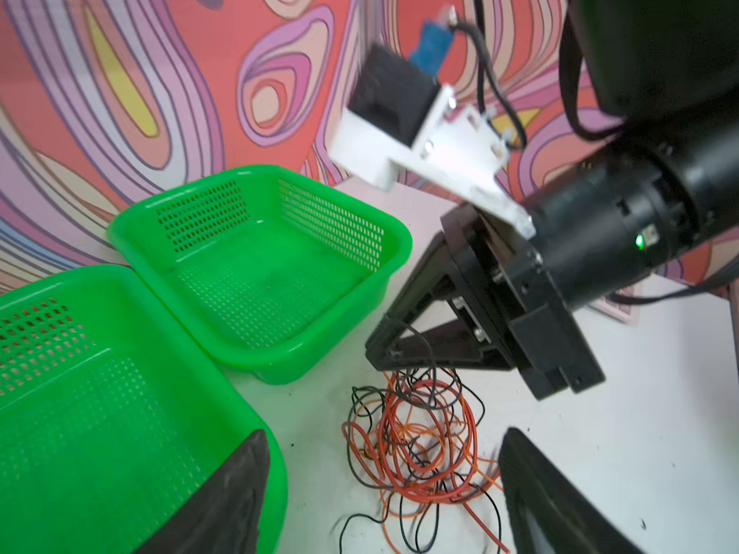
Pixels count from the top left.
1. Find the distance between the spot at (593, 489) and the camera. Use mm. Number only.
274
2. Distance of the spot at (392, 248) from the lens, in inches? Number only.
16.4
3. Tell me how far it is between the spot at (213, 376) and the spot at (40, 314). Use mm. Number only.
245
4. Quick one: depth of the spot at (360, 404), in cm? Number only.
33.9
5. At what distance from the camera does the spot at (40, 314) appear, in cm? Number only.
34.7
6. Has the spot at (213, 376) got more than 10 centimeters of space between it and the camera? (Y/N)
Y
